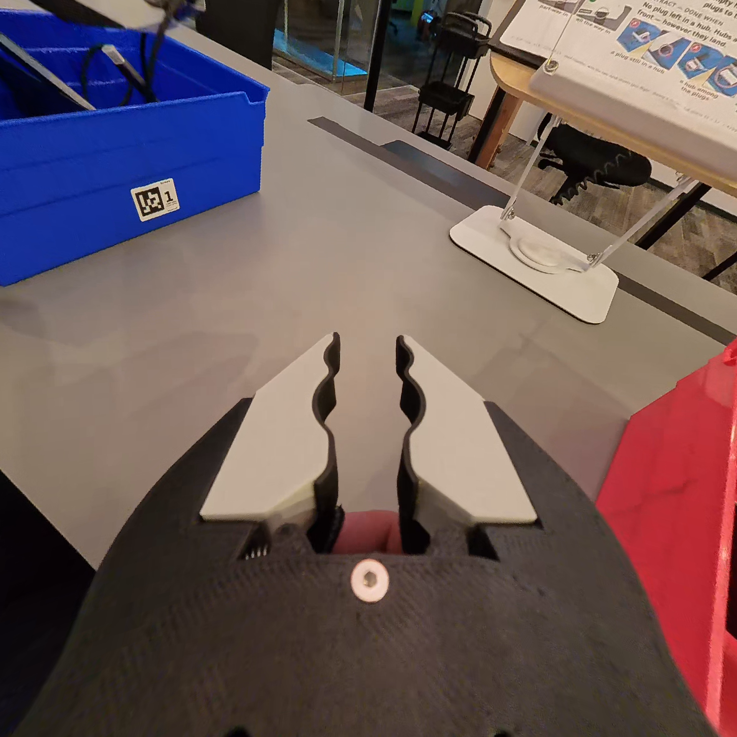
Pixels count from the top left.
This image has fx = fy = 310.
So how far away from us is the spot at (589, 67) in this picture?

around 0.291 m

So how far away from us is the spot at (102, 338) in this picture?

around 0.228 m

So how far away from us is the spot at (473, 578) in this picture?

around 0.050 m

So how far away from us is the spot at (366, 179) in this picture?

around 0.472 m

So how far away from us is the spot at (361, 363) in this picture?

around 0.267 m

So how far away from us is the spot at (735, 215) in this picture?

around 3.190 m

